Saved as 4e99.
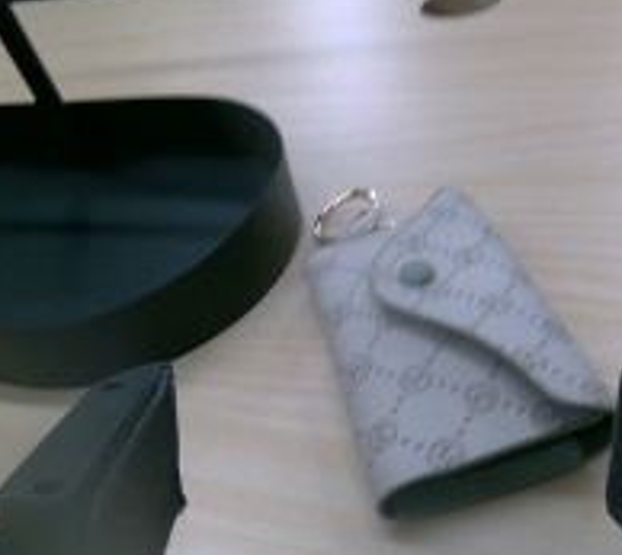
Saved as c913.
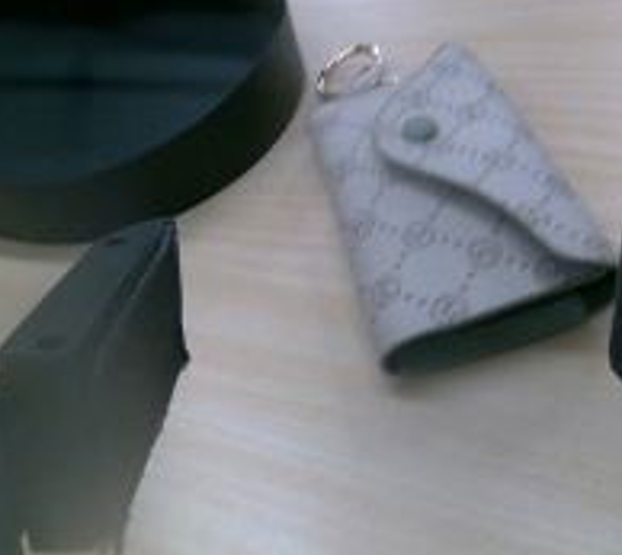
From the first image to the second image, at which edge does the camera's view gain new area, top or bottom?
bottom
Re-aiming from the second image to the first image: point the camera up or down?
up
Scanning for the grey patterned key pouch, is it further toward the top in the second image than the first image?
yes
